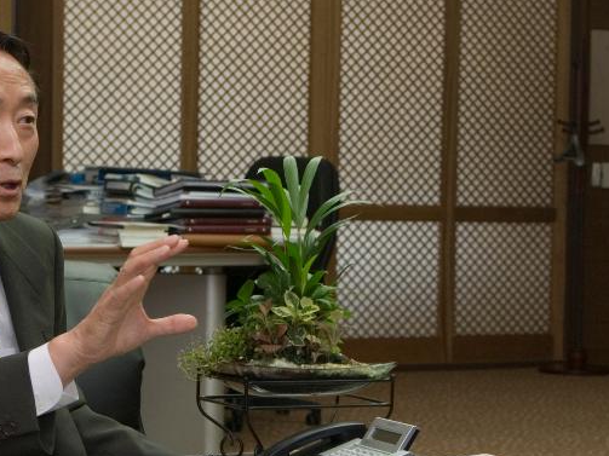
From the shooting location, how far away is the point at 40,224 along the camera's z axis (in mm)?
2910

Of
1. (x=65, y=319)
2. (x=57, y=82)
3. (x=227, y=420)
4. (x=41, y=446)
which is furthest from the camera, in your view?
(x=57, y=82)

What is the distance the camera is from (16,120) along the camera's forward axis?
269cm

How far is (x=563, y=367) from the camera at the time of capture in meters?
9.26

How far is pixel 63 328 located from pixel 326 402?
2.76 ft

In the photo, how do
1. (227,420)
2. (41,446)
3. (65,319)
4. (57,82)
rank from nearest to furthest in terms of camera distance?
(41,446) → (65,319) → (227,420) → (57,82)

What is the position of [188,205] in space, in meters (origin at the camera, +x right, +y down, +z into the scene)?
(-0.39, -0.08, 5.42)

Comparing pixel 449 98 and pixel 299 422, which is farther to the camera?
pixel 449 98

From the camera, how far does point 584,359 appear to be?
9257 millimetres

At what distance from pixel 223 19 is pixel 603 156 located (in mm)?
2497

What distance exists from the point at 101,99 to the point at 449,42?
204 centimetres

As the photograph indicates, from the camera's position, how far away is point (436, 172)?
30.2 ft

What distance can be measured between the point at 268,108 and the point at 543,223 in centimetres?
187

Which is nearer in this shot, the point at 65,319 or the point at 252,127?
the point at 65,319

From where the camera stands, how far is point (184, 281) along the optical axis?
220 inches

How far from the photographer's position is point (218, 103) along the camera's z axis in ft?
28.5

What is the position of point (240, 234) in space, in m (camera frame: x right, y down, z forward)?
(-0.21, 0.02, 5.40)

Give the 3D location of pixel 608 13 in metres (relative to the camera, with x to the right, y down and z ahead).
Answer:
(1.81, -1.28, 9.53)

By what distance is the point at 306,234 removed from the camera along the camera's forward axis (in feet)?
11.3

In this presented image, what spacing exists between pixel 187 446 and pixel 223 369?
219 cm

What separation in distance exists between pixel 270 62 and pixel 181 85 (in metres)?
0.52

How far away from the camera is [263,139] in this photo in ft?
28.9

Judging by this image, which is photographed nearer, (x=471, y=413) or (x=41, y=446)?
(x=41, y=446)
